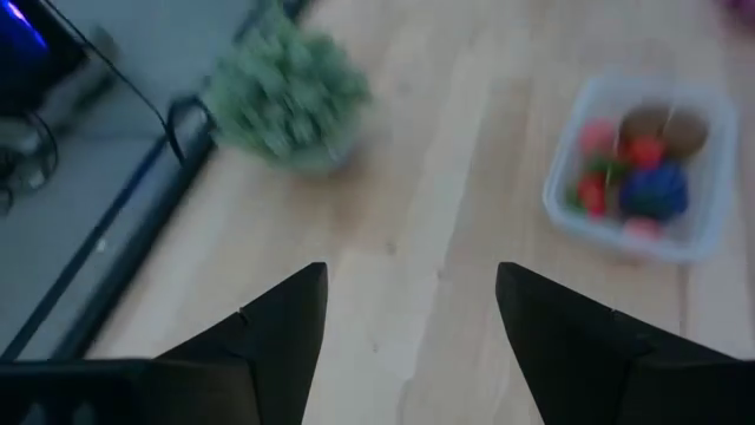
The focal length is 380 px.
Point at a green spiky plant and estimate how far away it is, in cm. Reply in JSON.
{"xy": [287, 93], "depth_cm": 31.5}
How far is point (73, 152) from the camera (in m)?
1.761
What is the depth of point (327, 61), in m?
0.320
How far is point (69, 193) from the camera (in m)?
1.643
